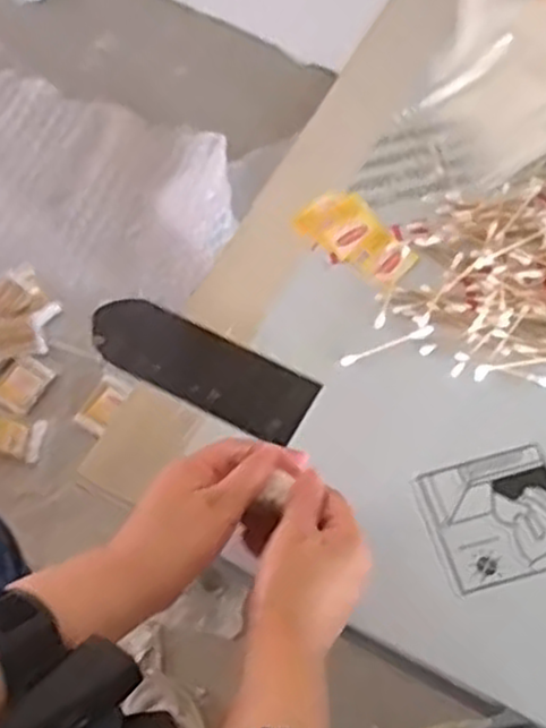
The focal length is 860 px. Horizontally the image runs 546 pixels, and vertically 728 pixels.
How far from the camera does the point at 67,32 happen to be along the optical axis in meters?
1.358

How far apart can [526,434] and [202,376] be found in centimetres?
24.1

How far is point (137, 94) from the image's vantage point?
130.1 centimetres

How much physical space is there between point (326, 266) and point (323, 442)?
145mm

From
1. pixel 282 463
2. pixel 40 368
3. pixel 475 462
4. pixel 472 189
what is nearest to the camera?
pixel 282 463

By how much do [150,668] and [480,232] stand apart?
0.631 m

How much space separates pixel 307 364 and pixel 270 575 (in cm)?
21.3

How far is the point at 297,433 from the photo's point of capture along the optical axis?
62.5cm

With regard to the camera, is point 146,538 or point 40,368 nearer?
point 146,538

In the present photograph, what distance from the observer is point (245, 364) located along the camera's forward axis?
0.651 meters

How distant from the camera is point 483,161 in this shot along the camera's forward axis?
0.718 metres

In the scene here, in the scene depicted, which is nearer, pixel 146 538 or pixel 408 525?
pixel 146 538

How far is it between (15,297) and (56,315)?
0.180ft

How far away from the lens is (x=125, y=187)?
4.095 ft

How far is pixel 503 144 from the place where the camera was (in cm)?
72.0

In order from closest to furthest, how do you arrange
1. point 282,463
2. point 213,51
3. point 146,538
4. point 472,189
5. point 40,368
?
point 146,538, point 282,463, point 472,189, point 40,368, point 213,51

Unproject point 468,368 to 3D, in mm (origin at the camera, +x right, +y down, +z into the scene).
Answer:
(145, 4, 637)

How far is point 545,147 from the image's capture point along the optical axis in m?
0.712

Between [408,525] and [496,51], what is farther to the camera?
[496,51]

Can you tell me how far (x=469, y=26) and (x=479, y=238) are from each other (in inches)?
7.97

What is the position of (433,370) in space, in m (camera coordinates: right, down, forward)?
(0.119, 0.006, 0.639)

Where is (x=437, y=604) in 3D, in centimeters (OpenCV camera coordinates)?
(11.1, 16.2, 56.7)

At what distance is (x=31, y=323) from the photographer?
1.140 meters
